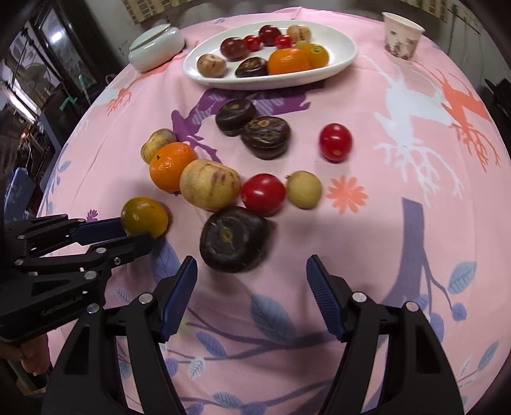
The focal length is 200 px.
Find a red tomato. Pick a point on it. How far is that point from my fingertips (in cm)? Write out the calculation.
Where the fingertips would meet: pixel (254, 262), depth ≈ 12.9 cm
Red tomato: pixel (263, 193), depth ≈ 13.1 cm
Ahead = object depth - fingertip depth = 13.1 - 12.9 = 0.2 cm
Right of the fingertips ≈ 0.6 cm
Down from the fingertips ≈ -4.6 cm
Straight-line distance = sqrt(ahead^2 + right^2 + down^2) = sqrt(0.2^2 + 0.6^2 + (-4.6)^2) = 4.6 cm
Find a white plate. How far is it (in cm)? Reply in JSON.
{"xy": [343, 51], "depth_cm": 19.1}
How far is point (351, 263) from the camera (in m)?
0.12
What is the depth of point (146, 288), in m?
0.15
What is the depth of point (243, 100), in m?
0.18
